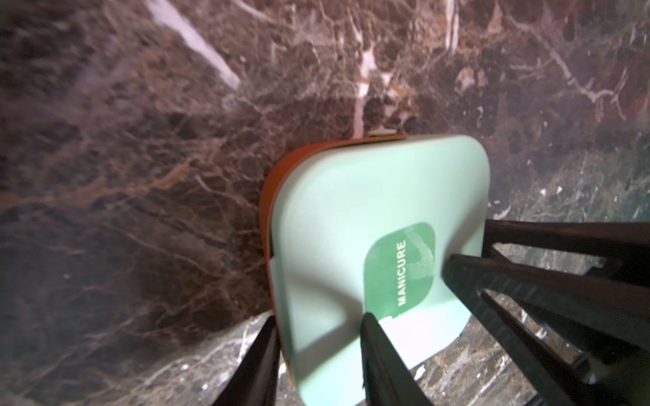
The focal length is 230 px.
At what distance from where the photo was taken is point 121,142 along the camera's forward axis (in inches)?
2.75

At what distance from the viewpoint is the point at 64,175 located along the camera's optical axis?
6.6 cm

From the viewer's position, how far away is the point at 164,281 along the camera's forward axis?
0.083 meters

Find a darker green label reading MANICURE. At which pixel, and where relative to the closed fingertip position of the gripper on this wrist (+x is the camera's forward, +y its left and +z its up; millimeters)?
(400, 267), offset (-6, -32, 25)

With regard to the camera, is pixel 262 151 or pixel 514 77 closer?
pixel 262 151

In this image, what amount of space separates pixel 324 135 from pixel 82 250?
91 mm

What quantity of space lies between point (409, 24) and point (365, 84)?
0.035 m

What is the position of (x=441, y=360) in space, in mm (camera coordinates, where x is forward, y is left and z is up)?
(173, -93, -117)

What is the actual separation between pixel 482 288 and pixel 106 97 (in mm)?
147

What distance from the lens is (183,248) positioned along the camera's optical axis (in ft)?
0.273

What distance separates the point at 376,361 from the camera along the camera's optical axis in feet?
0.239

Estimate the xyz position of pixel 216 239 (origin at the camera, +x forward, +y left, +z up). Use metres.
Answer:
(0.087, 0.039, -0.015)

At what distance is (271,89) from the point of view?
8.5 centimetres

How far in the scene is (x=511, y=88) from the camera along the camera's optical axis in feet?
0.474

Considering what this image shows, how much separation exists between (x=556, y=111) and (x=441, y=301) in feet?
0.576

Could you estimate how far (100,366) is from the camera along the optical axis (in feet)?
0.260

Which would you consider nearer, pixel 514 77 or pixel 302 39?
pixel 302 39

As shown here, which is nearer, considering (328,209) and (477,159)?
(328,209)
